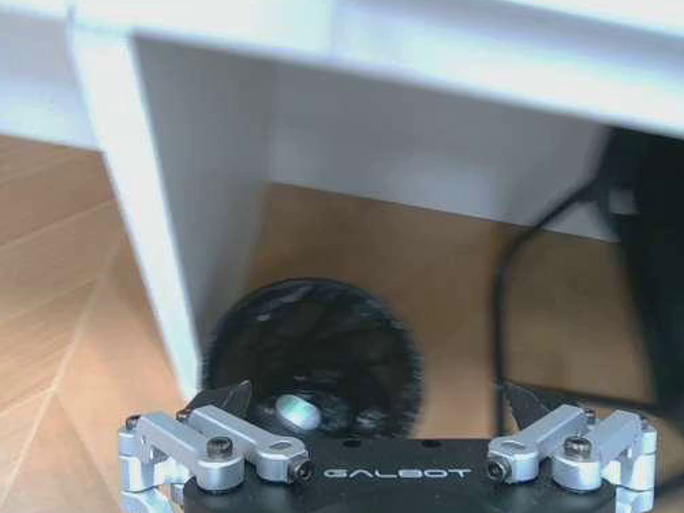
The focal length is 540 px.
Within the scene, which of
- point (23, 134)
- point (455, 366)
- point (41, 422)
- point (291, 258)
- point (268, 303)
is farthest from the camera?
point (23, 134)

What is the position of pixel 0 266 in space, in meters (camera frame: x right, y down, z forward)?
(-0.548, 0.017, 0.864)

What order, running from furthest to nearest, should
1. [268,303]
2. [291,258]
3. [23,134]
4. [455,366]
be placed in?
[23,134], [291,258], [455,366], [268,303]

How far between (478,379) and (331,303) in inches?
19.74

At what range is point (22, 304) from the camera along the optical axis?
0.826m

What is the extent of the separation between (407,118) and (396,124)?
0.024 metres

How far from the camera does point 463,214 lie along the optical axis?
1058mm

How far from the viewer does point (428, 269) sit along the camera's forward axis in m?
0.971

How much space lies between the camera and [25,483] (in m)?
0.663

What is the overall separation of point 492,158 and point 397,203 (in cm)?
20.1

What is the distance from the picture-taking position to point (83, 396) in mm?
748

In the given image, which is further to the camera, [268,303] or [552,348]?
[552,348]

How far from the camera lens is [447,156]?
96.2 centimetres

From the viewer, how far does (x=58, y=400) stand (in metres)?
0.738

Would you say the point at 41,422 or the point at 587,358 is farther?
the point at 587,358

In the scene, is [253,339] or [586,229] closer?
[253,339]

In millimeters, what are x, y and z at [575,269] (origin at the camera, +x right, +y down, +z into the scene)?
(449, 25, 1018)

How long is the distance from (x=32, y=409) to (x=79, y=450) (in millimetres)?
95

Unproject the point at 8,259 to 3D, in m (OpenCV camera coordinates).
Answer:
(-0.542, 0.006, 0.876)

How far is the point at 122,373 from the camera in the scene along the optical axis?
781 mm

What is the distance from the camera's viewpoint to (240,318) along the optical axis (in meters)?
0.427

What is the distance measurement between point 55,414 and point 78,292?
0.670ft

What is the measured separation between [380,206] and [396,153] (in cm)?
11.9
